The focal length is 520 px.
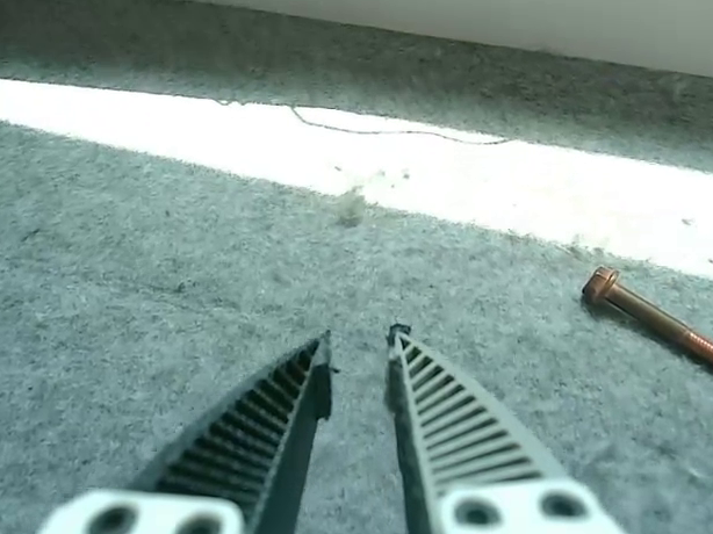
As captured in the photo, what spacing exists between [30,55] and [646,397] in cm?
45.5

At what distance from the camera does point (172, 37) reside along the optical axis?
41.2 centimetres

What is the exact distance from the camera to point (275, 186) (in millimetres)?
304

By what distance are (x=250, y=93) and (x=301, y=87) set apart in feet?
0.118

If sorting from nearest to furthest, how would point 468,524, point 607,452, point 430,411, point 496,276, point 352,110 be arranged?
point 468,524 → point 430,411 → point 607,452 → point 496,276 → point 352,110

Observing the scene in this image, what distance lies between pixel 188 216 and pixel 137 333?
2.99 inches

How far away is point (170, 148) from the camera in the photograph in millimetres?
323

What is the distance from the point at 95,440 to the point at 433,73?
324 mm

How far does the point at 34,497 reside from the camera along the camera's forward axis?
0.625 ft

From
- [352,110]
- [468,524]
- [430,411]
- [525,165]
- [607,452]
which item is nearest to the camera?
[468,524]

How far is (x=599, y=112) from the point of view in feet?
1.200

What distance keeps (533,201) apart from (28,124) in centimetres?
31.7

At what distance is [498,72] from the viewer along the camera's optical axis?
15.58 inches

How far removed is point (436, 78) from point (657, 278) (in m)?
0.211

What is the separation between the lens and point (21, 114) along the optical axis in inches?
13.44

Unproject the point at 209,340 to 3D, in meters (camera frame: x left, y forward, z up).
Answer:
(0.066, 0.235, -0.033)

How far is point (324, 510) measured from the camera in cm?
19.0

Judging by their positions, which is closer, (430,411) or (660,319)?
(430,411)

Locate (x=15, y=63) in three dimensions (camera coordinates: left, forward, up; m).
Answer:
(0.248, 0.382, 0.148)

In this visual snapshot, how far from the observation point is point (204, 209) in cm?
28.9

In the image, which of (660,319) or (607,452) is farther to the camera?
(660,319)

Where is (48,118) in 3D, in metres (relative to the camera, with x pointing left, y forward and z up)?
(0.198, 0.339, 0.095)

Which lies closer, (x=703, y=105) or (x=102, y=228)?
(x=102, y=228)
